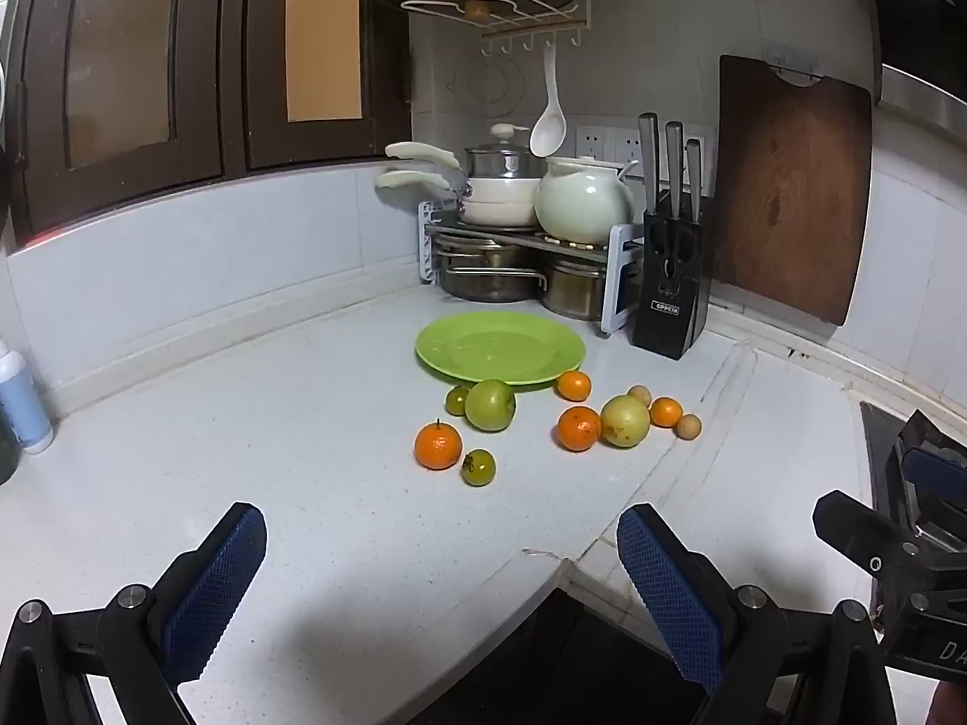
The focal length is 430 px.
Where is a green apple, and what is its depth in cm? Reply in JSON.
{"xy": [490, 400], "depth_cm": 39.7}
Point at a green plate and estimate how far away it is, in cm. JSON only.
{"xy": [517, 348], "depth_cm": 57.3}
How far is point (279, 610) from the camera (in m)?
0.244
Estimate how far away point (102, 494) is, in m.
0.321
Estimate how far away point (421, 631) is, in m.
0.235
